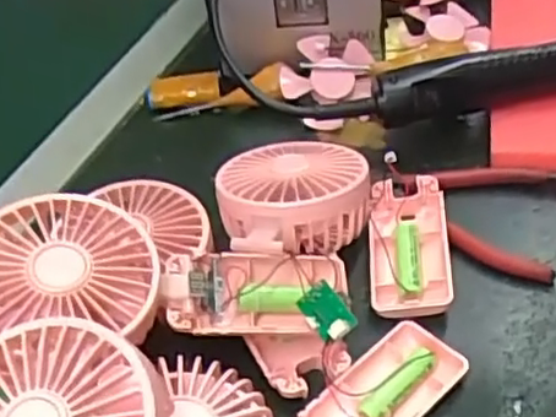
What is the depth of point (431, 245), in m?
0.45
